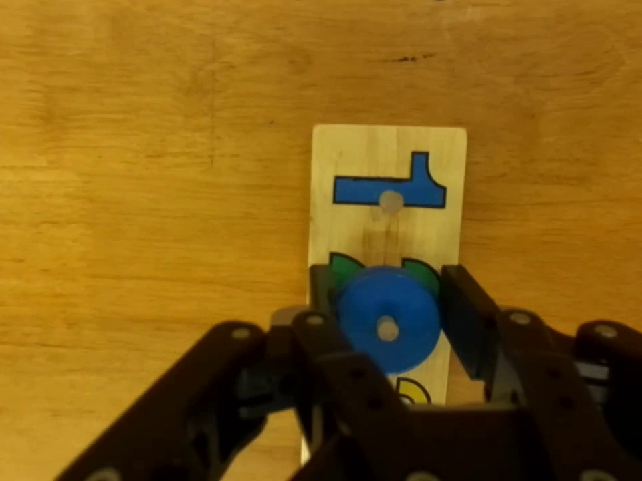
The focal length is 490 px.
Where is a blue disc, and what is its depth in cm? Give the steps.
Location: (387, 290)
Endpoints: (349, 280), (431, 352)
Size in pixels = √((431 − 349)² + (352 − 280)²) = 109 px
True size ≈ 3.5 cm
Depth = focal length × true size ÷ size in pixels = 490 × 3.5 ÷ 109 = 15.7 cm
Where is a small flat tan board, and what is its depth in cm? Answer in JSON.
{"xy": [344, 230], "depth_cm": 18.2}
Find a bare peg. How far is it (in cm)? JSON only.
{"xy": [392, 202], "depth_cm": 17.9}
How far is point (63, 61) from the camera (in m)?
0.182
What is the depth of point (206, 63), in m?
0.180
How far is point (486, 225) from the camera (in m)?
0.184
